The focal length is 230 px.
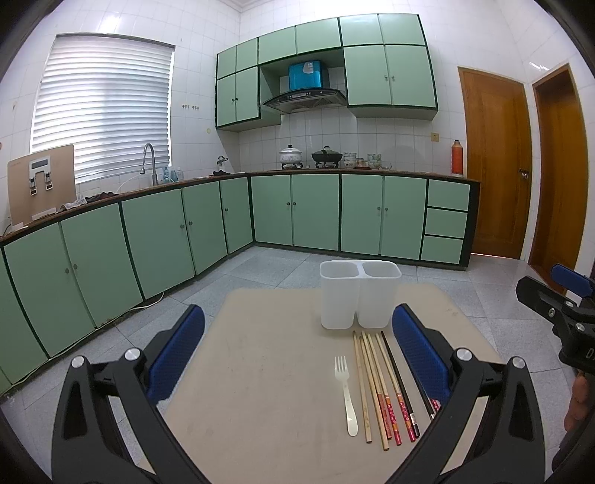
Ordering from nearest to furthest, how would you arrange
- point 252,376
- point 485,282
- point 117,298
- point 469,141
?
point 252,376, point 117,298, point 485,282, point 469,141

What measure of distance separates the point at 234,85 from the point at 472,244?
289.5cm

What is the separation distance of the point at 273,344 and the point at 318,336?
0.089m

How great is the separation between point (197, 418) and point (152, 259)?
1.405 metres

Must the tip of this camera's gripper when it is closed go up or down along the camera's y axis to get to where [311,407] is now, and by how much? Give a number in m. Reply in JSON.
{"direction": "down", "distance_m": 0.199}

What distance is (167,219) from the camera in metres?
1.409

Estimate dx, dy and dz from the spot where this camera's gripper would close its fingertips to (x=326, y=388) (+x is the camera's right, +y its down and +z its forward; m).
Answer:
(0.042, 0.187, 0.168)

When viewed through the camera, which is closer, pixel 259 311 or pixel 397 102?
pixel 259 311

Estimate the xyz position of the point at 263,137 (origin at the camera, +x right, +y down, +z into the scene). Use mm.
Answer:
(-440, -1336, 2635)

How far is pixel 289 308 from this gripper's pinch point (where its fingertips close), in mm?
400

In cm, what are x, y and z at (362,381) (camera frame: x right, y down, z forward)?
(9.9, 21.7, 30.2)

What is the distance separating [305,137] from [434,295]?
7.714ft

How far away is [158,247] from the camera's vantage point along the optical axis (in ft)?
4.481

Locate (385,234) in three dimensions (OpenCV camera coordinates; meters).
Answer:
(0.737, -0.078, 1.856)

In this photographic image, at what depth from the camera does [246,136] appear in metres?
2.731

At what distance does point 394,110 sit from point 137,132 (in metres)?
2.317

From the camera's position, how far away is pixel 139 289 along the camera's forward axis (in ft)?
4.110

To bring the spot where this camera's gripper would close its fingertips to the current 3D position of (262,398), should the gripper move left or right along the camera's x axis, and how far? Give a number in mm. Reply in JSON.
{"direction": "left", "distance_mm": 54}

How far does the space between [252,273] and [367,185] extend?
119.4 cm

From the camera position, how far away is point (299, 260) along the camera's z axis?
6.787 ft

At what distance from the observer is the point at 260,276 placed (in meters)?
1.785

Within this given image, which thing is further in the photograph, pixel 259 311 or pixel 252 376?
pixel 259 311

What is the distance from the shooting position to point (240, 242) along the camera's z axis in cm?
227.0

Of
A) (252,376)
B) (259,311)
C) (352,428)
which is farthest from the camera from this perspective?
(259,311)

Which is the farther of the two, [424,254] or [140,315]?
[424,254]

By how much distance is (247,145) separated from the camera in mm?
2763

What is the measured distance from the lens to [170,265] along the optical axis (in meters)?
1.470
